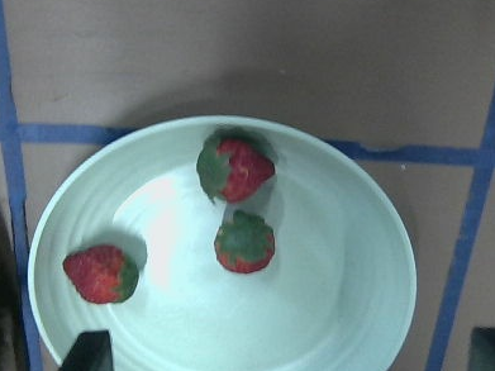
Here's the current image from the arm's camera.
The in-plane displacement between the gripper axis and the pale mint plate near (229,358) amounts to 1.0 in to the left and 3.5 in down.
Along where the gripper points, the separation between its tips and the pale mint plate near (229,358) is 6.6 in.
